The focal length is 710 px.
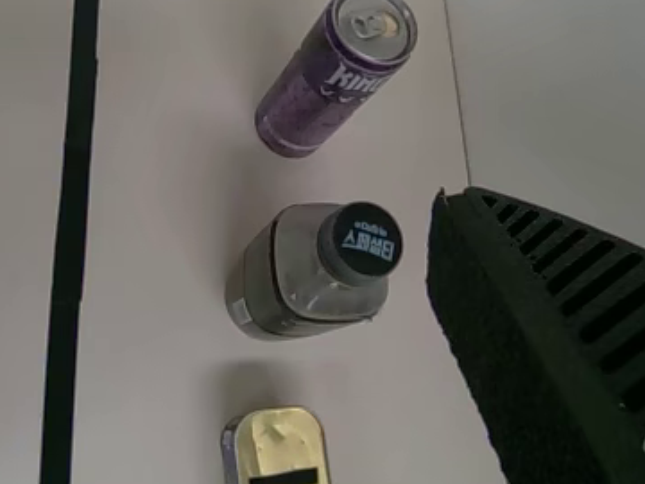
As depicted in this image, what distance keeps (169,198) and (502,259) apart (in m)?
0.416

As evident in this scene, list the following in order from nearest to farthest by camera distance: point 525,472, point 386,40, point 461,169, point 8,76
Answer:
1. point 525,472
2. point 386,40
3. point 8,76
4. point 461,169

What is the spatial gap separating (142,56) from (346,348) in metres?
0.261

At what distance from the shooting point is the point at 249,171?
0.518 m

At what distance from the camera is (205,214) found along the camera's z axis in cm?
49.7

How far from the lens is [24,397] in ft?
1.392

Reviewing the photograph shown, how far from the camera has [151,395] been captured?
1.489 ft

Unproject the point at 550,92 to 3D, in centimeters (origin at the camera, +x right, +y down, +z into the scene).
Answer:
(16.0, -10.7, 51.0)

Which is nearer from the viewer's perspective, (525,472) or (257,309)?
(525,472)

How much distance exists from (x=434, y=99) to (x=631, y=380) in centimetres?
54.0

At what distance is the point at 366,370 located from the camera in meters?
0.514

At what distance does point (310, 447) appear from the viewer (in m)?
0.438

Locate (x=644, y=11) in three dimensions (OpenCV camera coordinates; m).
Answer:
(0.193, -0.140, 0.435)

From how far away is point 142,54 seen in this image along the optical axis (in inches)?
20.03

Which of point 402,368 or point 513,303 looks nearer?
point 513,303

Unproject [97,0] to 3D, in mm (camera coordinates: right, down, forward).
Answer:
(-171, -183, 506)

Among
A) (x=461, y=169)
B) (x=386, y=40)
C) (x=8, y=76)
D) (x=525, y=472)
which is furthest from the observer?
(x=461, y=169)

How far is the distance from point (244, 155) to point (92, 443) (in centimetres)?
22.4

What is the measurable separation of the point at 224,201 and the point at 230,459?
174 mm

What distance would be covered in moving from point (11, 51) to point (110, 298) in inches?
7.55

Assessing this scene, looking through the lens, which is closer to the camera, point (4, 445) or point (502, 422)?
point (502, 422)

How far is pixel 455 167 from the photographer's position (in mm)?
588

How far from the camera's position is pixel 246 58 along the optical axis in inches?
21.29
